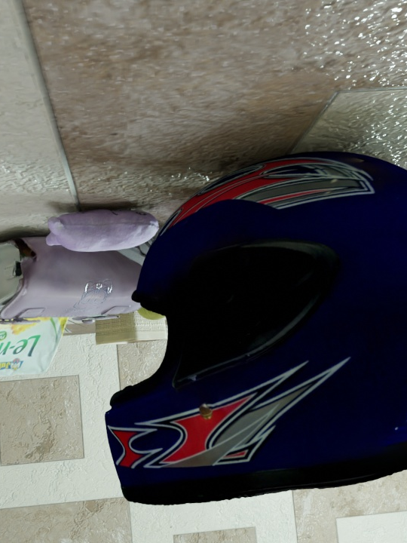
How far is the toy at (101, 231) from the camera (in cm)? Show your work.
Opposite edges: (47, 235), (158, 229)
True size ≈ 10.6 cm
Apparent size = √((158 - 47)² + (235 - 229)²) = 111 px
Focal length ≈ 690 px
Depth = focal length · true size / apparent size = 690 · 10.6 / 111 = 65.9 cm
